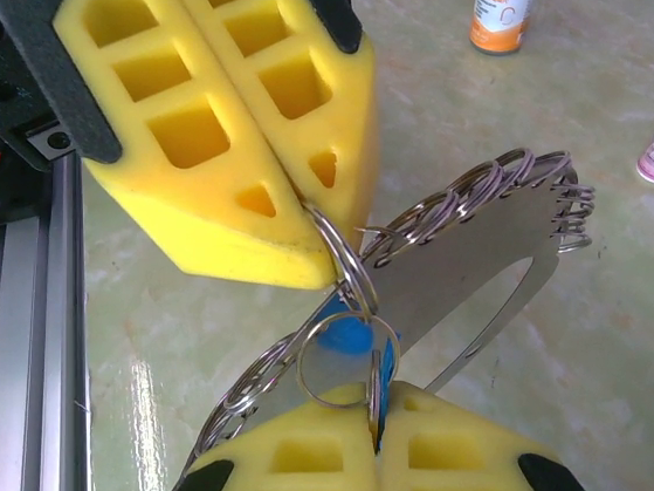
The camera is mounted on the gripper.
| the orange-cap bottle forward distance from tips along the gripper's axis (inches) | 15 |
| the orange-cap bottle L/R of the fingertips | right |
